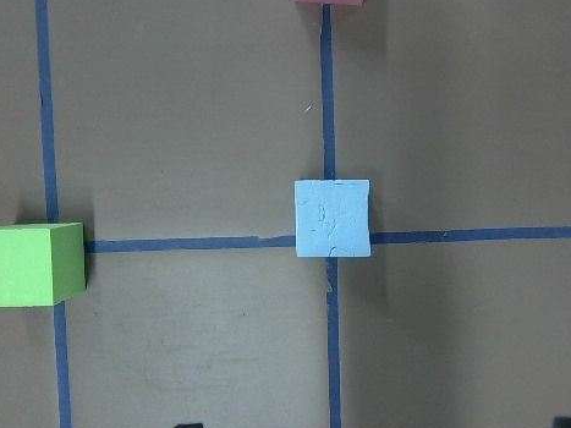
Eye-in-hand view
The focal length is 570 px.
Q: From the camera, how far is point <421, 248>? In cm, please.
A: 49 centimetres
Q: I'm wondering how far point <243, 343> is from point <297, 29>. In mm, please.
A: 276 millimetres
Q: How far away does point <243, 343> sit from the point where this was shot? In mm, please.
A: 503 millimetres
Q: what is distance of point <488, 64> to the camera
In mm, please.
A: 482 millimetres
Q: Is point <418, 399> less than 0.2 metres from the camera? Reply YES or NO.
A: NO
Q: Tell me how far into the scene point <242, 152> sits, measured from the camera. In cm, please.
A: 50 centimetres
